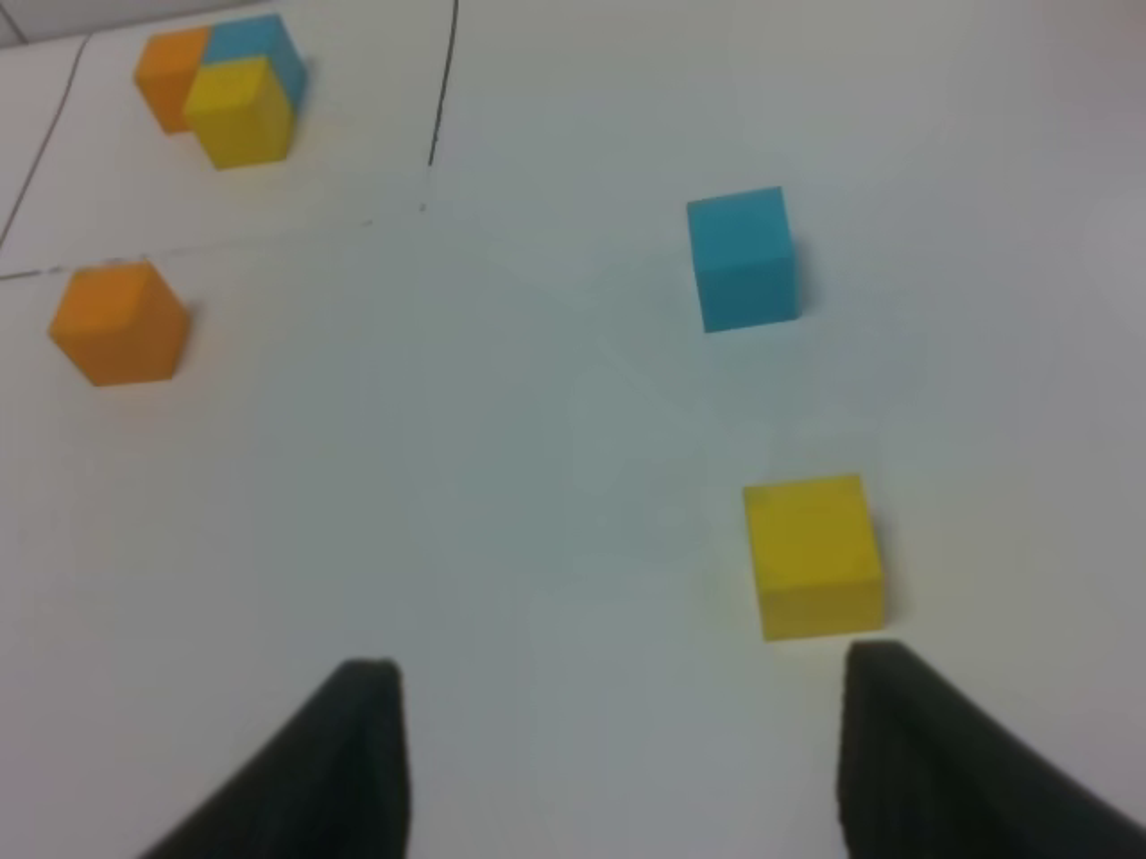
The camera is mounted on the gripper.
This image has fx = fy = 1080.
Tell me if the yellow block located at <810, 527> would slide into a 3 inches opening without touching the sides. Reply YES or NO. YES.
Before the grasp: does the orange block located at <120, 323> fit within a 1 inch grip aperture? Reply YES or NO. NO.
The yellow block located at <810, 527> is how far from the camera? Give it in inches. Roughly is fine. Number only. 14
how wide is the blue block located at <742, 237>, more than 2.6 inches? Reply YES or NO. NO.
